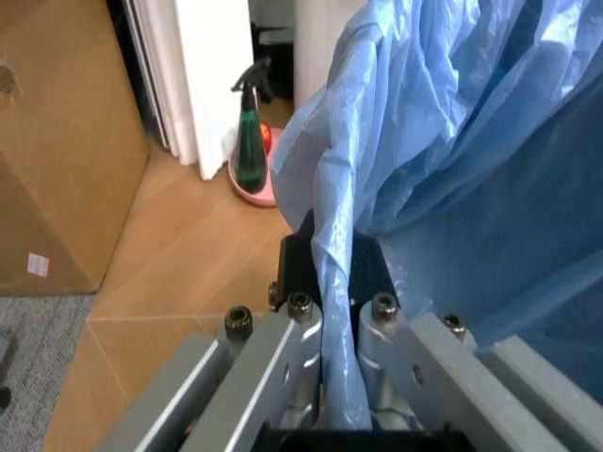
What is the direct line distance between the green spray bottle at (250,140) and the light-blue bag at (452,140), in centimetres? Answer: ~55.5 cm
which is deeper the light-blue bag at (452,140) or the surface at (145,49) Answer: The surface at (145,49)
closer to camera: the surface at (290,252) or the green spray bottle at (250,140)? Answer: The surface at (290,252)
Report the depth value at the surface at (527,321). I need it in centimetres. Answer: ~20.8 cm
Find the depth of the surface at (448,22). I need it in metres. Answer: ~0.139 m
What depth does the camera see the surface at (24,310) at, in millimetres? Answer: ~565 mm
